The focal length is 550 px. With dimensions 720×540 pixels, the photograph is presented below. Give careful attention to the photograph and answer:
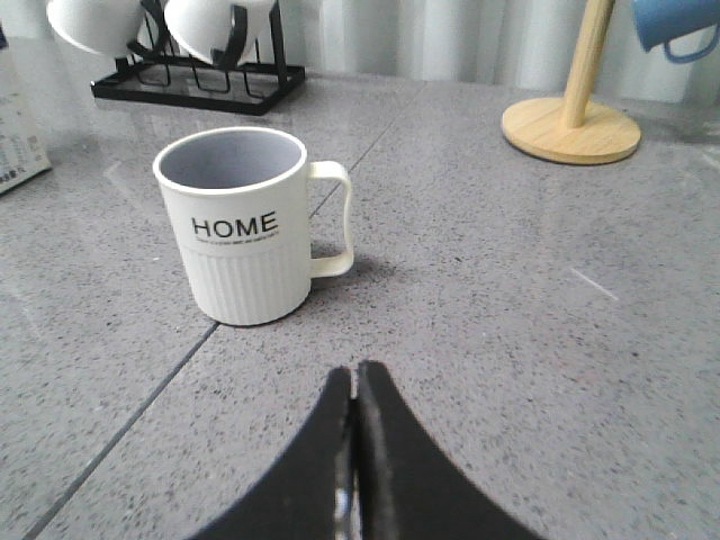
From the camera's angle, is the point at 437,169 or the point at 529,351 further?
the point at 437,169

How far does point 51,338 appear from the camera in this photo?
332 millimetres

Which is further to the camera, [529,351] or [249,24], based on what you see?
[249,24]

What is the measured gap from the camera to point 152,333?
0.333 metres

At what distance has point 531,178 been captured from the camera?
0.478m

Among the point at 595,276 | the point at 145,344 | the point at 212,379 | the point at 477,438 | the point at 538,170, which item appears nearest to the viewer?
the point at 477,438

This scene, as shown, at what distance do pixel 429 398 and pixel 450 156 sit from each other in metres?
0.283

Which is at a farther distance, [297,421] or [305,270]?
[305,270]

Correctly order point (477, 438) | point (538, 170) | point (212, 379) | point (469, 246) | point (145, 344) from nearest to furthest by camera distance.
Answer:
point (477, 438)
point (212, 379)
point (145, 344)
point (469, 246)
point (538, 170)

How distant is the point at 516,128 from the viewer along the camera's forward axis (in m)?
0.527

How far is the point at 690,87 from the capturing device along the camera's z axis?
0.616m

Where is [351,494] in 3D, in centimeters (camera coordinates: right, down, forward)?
(-0.1, 3.1, 7.3)

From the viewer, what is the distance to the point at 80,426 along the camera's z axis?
28.0 cm

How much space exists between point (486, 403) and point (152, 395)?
0.575 feet

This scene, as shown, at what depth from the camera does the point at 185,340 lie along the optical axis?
12.90 inches

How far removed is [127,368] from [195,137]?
13.6 centimetres

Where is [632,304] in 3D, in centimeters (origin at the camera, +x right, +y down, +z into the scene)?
(17.0, 2.9, 34.4)

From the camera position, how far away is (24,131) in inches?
18.77

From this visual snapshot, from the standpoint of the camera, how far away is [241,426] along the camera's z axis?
0.911 feet

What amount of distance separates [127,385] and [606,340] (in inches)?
10.56

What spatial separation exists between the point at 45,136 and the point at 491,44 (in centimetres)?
50.2

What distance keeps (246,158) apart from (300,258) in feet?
0.233

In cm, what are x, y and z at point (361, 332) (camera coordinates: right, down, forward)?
(0.3, 4.5, 32.9)
